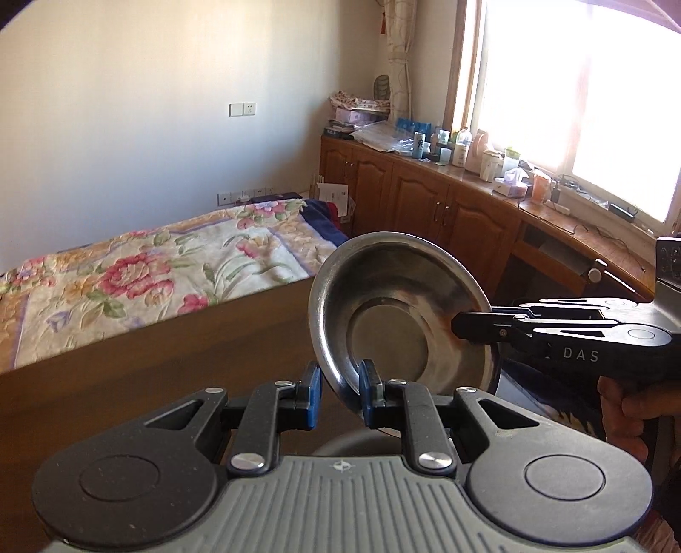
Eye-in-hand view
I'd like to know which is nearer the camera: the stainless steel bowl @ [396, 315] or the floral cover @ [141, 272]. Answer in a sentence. The stainless steel bowl is the nearer one.
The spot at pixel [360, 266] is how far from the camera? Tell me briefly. 19.7 centimeters from the camera.
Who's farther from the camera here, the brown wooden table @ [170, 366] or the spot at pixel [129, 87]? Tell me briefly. Looks like the spot at pixel [129, 87].
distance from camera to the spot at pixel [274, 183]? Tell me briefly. Somewhere near 210.7 centimeters.
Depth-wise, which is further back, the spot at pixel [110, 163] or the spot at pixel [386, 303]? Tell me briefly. The spot at pixel [110, 163], I'd say.
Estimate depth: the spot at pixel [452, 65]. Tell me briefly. Approximately 144.3 centimeters.
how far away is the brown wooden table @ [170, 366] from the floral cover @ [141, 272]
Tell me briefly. roughly 77.2 centimeters
